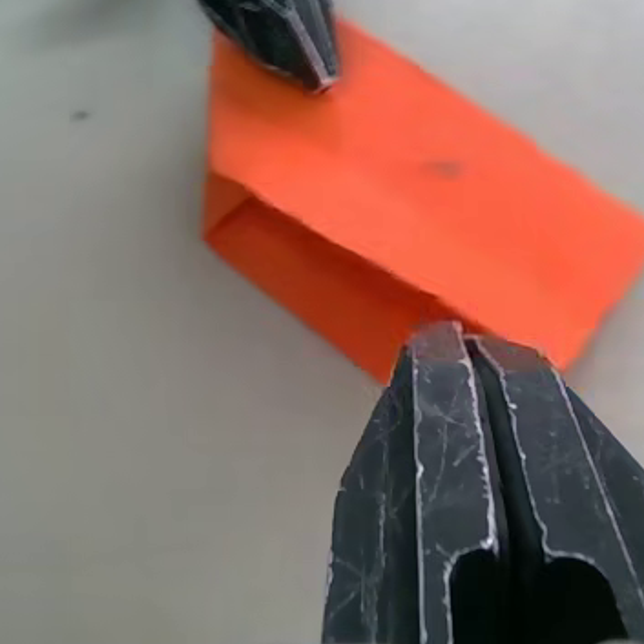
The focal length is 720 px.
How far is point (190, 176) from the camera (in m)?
0.162
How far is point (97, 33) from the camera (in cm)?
17.9
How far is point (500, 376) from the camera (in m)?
0.078
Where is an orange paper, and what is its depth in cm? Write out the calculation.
Position in the image: (389, 210)
Edge pixels: (210, 94), (582, 346)
Size in the image = sqrt((582 - 210)**2 + (346 - 94)**2) = 449 px
Real size ~ 9.9 cm
Depth = focal length * real size / size in the image = 720 * 9.9 / 449 = 15.9 cm
